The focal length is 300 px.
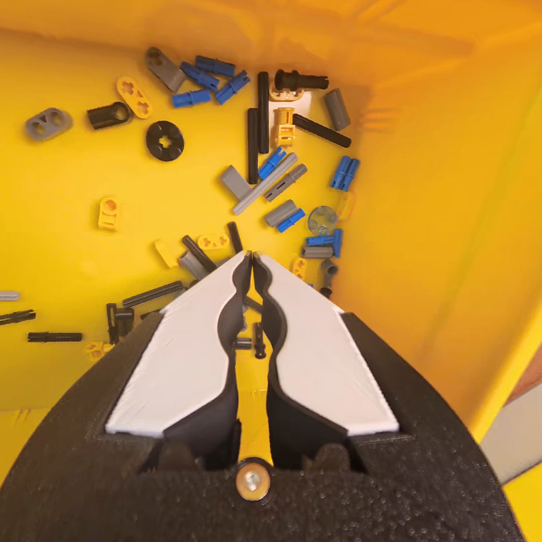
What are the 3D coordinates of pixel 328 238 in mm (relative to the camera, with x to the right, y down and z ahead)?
(30, -17, 168)

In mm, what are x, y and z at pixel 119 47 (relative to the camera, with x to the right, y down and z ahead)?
(-57, -83, 115)

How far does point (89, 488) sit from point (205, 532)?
24 millimetres

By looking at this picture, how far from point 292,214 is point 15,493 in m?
0.136

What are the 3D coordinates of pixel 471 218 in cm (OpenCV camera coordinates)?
(6.4, -1.6, 10.2)

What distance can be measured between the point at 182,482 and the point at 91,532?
1.4 cm

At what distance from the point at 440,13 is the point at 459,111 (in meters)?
0.033

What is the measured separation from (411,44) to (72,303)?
6.87 inches

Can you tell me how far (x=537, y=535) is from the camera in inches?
7.59

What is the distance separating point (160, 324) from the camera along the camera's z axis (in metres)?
0.089

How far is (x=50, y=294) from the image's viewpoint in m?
0.143

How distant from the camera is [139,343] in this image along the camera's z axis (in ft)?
0.268

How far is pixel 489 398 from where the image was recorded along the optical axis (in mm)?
98

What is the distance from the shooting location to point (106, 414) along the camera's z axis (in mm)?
63

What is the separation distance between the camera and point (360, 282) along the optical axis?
15.8 centimetres

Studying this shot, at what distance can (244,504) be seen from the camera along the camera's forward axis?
0.047 metres

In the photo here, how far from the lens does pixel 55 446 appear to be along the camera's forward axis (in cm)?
5.7
